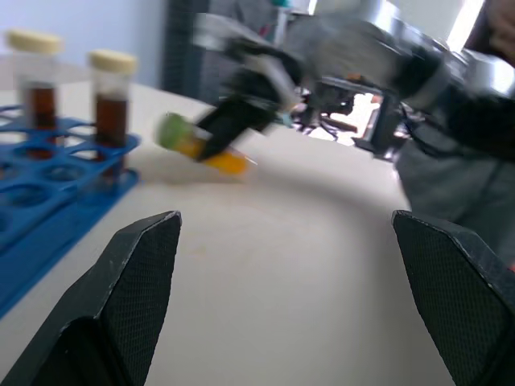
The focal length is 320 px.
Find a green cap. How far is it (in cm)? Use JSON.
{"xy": [174, 128], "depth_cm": 32.0}
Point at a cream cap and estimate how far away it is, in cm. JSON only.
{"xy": [26, 40], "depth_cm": 23.2}
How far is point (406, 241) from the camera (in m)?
0.09
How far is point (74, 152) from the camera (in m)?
0.25
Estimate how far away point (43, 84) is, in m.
0.26
